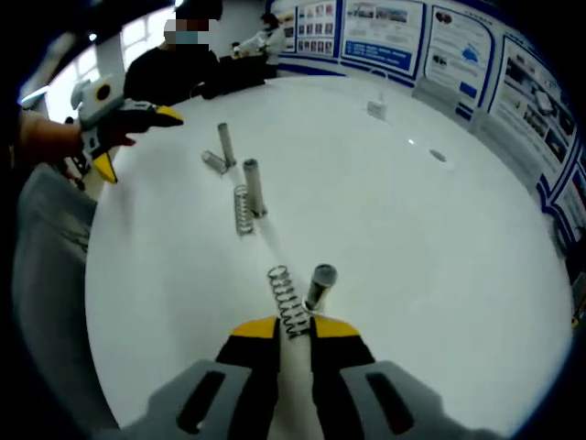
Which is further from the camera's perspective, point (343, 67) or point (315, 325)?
point (343, 67)

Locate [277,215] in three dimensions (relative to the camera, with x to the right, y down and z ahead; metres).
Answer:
(-0.017, -0.010, 0.180)

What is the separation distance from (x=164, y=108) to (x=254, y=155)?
15.3cm

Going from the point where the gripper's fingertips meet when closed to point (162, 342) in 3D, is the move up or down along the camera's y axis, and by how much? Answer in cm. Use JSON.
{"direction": "down", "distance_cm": 2.9}

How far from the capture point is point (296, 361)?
0.106m

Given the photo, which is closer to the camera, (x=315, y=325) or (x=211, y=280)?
(x=315, y=325)

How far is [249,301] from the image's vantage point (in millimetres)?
132

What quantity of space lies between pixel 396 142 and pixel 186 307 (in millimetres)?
384

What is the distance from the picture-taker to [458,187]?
22.9 cm

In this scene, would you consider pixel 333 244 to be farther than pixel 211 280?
Yes

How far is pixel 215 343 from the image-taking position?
110mm

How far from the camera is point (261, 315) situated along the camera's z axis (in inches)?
4.94

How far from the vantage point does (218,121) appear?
0.328m

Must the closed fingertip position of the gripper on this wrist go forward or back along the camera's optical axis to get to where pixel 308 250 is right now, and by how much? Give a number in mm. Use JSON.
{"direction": "forward", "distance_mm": 33}

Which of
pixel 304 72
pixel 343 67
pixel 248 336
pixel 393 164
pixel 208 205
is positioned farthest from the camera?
pixel 304 72

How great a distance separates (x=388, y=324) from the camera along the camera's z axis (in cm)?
12.1

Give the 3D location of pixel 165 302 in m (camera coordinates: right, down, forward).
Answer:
(-0.108, 0.063, 0.124)

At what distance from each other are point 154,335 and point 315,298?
0.439ft

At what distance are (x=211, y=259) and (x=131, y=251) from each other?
0.343 ft

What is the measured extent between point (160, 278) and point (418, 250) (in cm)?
24.1

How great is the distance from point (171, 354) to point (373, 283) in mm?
169

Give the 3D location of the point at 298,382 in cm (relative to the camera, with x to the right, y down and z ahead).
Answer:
(0.1, 10.3, 9.7)

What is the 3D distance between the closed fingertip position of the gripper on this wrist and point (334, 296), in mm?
28

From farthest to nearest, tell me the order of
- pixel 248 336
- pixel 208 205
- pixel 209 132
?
pixel 209 132 → pixel 208 205 → pixel 248 336

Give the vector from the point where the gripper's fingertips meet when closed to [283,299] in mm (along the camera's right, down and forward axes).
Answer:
(-13, -9, 7)

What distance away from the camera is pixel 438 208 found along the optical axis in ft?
0.643

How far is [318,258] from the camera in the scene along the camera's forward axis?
0.154m
